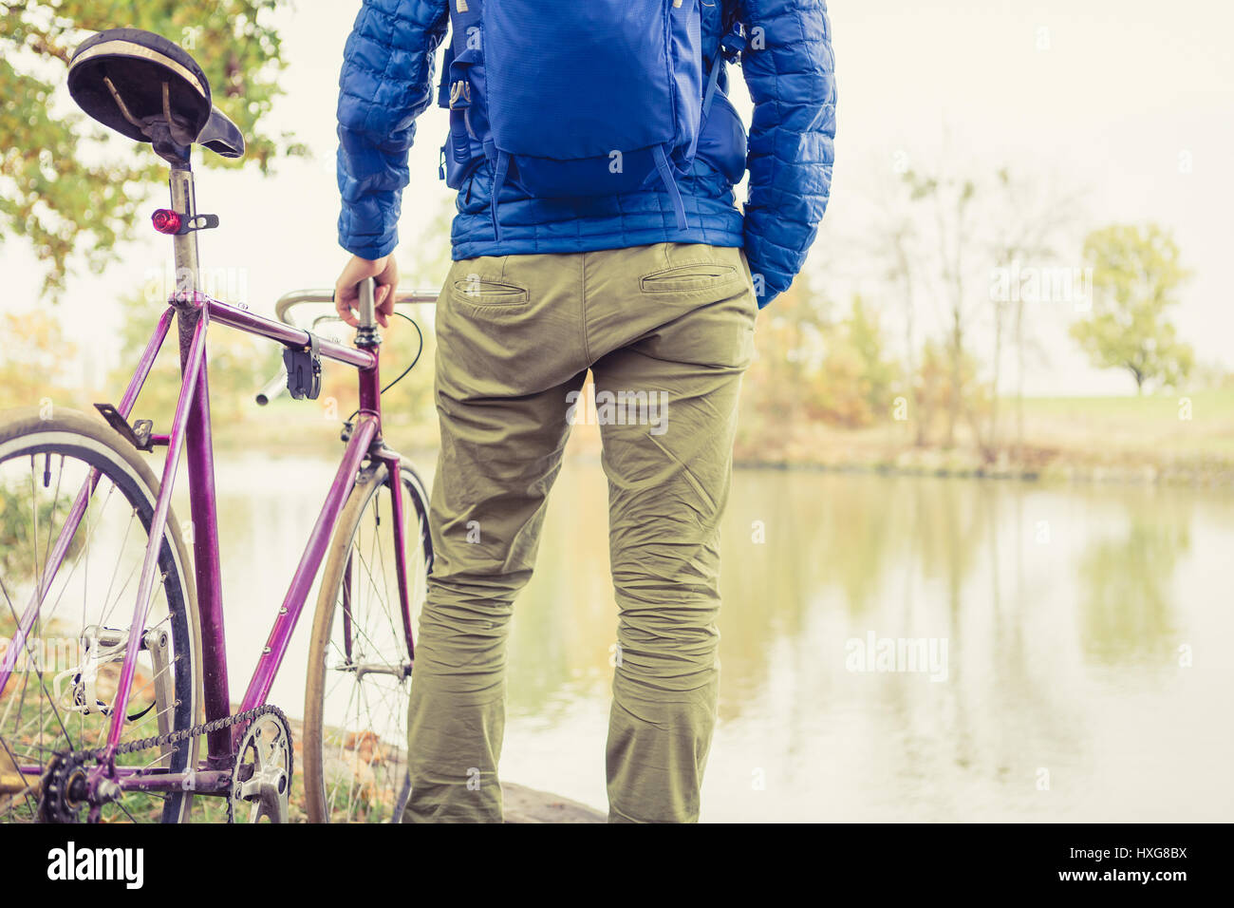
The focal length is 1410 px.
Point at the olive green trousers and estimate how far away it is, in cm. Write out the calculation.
Pixel: (655, 505)
Opposite edges: (497, 817), (616, 254)
Span in pixels = √((616 − 497)² + (817 − 254)²) = 575 px
Real span ≈ 65.6 cm
Depth = focal length × real span / span in pixels = 1410 × 65.6 / 575 = 160.9 cm
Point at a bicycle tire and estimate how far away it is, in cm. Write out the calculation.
Pixel: (322, 652)
Opposite edges: (334, 820), (383, 466)
Span in pixels = √((383 − 334)² + (820 − 466)²) = 357 px
Real span ≈ 48.1 cm
Depth = focal length × real span / span in pixels = 1410 × 48.1 / 357 = 190.0 cm
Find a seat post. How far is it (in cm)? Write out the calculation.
Pixel: (188, 237)
Opposite edges: (181, 164), (188, 292)
Span in pixels = √((188 − 181)² + (292 − 164)²) = 128 px
Real span ≈ 14.4 cm
Depth = focal length × real span / span in pixels = 1410 × 14.4 / 128 = 158.6 cm
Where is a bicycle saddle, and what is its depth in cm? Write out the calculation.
Pixel: (149, 93)
Opposite edges: (77, 49), (243, 148)
Span in pixels = √((243 − 77)² + (148 − 49)²) = 193 px
Real span ≈ 21.2 cm
Depth = focal length × real span / span in pixels = 1410 × 21.2 / 193 = 154.9 cm
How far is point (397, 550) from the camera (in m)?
2.085
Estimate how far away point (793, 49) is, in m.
1.591
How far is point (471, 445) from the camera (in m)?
1.640
